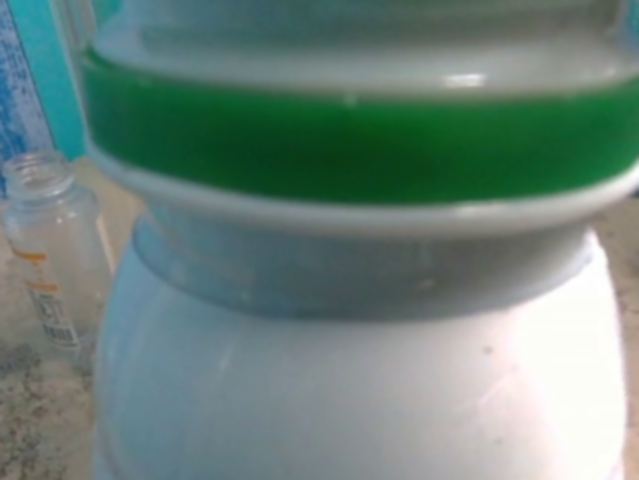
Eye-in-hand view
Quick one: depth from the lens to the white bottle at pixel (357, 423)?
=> approximately 39 mm
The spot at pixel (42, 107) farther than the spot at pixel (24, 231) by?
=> approximately 407 mm
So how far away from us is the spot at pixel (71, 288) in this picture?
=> approximately 375 mm
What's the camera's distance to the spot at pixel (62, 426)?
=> approximately 366 mm
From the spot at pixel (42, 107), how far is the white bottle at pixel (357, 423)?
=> approximately 826 mm
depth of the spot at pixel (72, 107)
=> approximately 814 mm
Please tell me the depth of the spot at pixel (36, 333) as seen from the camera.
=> approximately 457 mm
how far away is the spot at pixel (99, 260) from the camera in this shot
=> approximately 385 mm
